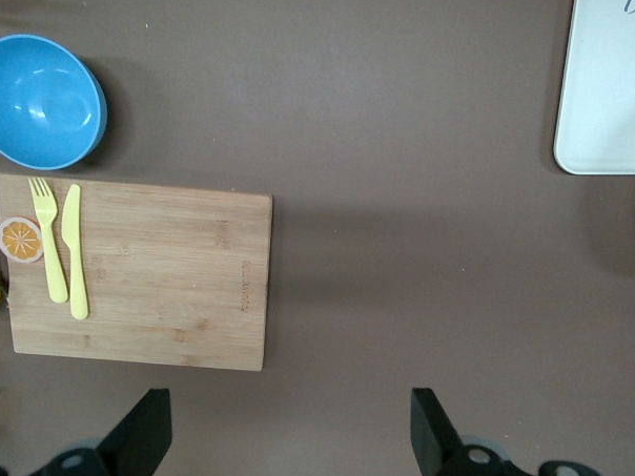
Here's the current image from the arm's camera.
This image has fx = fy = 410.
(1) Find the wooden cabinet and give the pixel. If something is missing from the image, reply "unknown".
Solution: unknown
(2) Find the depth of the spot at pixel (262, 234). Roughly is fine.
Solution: 50 cm
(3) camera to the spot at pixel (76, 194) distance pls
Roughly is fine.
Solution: 48 cm
